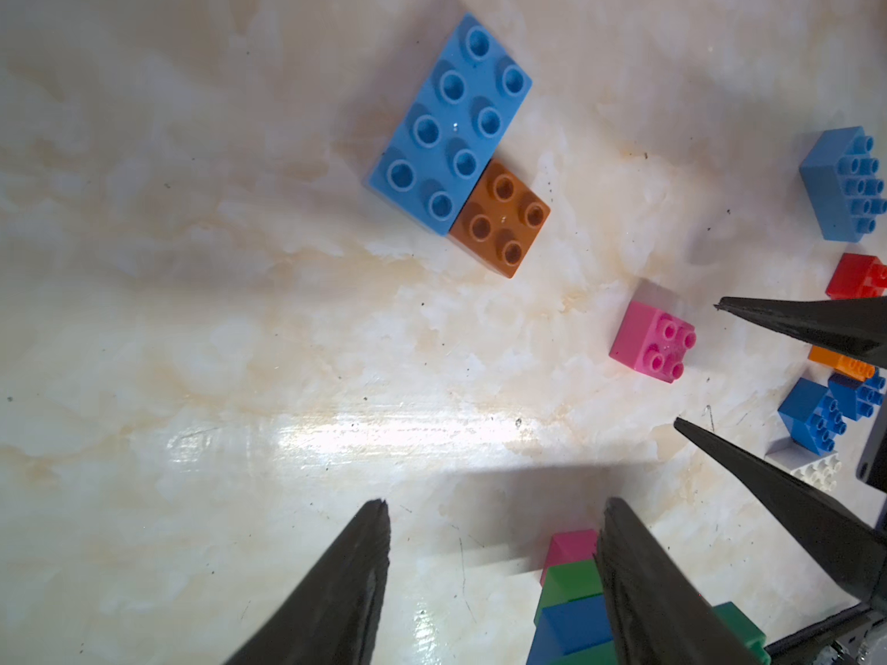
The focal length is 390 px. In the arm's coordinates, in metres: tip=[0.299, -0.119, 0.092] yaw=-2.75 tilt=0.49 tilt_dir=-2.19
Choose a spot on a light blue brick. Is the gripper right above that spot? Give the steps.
Light blue brick: at (449, 122)
Where the gripper would land: (412, 392)
Error right in the image: about 0.013 m
Error up in the image: about 0.099 m
Image right, in the arm's axes = (cos(yaw), sin(yaw)) = (cos(-2.75), sin(-2.75)) = (-0.924, -0.382)
Image up, in the arm's axes = (-sin(yaw), cos(yaw)) = (0.382, -0.924)
Move = error right * image right + error up * image up = 0.013 * (-0.924, -0.382) + 0.099 * (0.382, -0.924) = (0.026, -0.096) m
Target = tip + move = (0.299, -0.119) + (0.026, -0.096) = (0.325, -0.215) m
Distance to move = sqrt(0.026^2 + (-0.096)^2) = 0.099 m
Lined up (within 0.02 m)? 0.099 >= 0.02, so no
